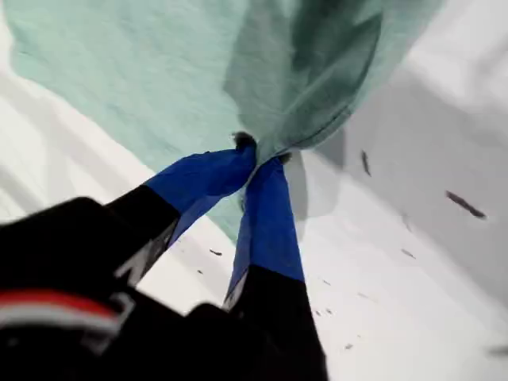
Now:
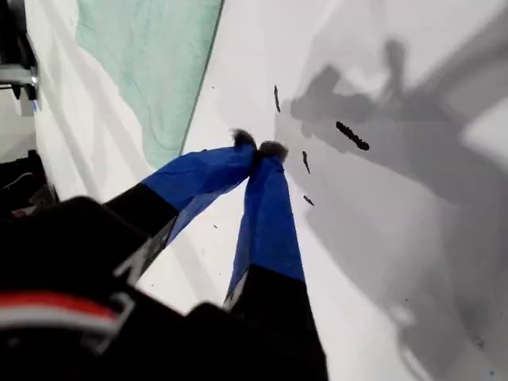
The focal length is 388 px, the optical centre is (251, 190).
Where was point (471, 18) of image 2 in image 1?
out of view
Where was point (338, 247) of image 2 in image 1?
[453, 299]
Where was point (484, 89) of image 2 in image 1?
out of view
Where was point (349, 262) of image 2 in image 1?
[465, 311]
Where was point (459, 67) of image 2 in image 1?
out of view
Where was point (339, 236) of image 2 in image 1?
[455, 291]
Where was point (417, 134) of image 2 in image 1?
out of view
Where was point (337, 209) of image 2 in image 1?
[456, 270]
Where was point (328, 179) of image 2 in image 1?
[448, 245]
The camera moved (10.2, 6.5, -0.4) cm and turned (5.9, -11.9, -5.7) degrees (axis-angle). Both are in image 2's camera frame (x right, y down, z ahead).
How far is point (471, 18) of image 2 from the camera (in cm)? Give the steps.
In image 1: out of view, so can't triangulate
Depth by eye: about 11.8 cm
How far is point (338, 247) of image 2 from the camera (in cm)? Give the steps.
In image 1: (453, 299)
Lens distortion: small
Corrected for the turn = (453, 299) rotated by (-5.9, 11.9, 5.7) degrees = (564, 392)
Disparity in x = 564 - 338 = 226 px
Pixels from centre = 564 - 251 = 313 px
Depth = (focal length * move right - pixels from centre * move ahead) / disparity = (388 * 10.2 - 313 * (-0.4)) / 226 = (3957.6 - (-125.2)) / 226 = 4082.8 / 226 = 18.1 cm
